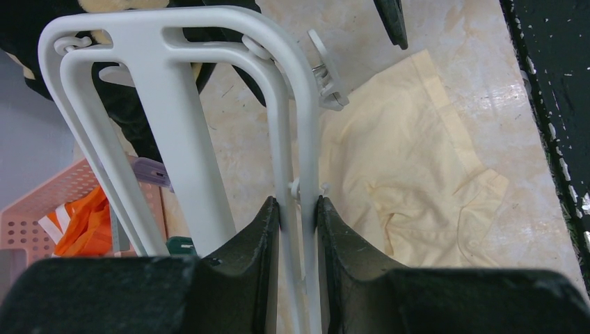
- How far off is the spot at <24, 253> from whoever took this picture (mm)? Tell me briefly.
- About 492 millimetres from the camera.
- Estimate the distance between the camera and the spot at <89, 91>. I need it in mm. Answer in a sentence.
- The depth is 147 millimetres.
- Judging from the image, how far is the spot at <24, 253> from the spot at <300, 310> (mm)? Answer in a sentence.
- It's about 555 millimetres.
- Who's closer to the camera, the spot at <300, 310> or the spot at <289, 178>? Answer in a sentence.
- It's the spot at <289, 178>.
